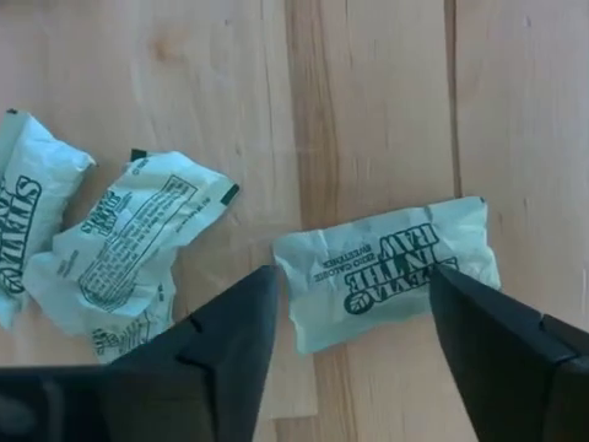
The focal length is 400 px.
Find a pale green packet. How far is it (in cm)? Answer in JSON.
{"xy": [356, 264], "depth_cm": 10.6}
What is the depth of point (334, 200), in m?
0.111
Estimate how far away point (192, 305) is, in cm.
11.3
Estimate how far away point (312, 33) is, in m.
0.107
